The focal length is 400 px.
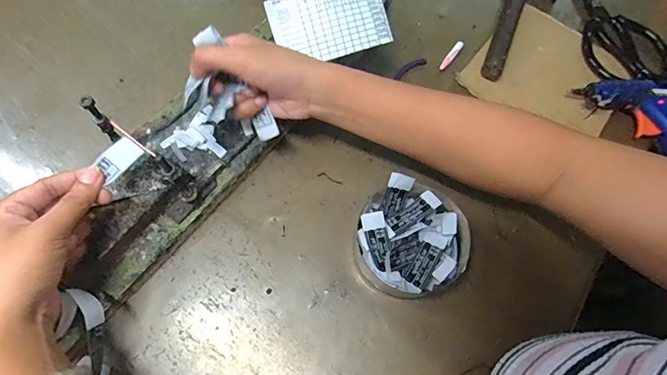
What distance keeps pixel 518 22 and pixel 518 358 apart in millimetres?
392

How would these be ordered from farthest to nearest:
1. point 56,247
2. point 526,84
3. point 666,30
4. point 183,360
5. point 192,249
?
point 666,30 → point 526,84 → point 192,249 → point 183,360 → point 56,247

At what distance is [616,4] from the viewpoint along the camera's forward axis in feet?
1.850

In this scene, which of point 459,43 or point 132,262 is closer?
point 132,262

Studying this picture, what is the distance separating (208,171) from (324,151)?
11.7 cm

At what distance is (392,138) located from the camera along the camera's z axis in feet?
1.118

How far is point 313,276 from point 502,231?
0.619 ft

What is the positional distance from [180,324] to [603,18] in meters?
0.585

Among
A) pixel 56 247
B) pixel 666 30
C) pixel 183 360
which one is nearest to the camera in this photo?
pixel 56 247

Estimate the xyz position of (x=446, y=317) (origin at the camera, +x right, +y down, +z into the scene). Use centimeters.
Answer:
(10.1, 11.7, 35.5)

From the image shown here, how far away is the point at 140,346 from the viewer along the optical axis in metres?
0.330

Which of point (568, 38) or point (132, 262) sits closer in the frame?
point (132, 262)

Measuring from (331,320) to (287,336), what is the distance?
1.58 inches

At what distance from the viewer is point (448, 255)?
1.138 ft

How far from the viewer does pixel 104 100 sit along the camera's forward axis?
417mm

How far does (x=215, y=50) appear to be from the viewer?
29.6cm

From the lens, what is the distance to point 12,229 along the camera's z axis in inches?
10.24

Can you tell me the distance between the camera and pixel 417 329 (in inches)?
13.72

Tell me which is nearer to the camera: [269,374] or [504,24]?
[269,374]

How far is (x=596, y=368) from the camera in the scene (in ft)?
0.723

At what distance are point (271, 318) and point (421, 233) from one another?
5.98 inches

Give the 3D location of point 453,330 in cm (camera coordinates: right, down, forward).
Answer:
(10.7, 12.7, 35.1)

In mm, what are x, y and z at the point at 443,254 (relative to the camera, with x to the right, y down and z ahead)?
(96, 58, 346)
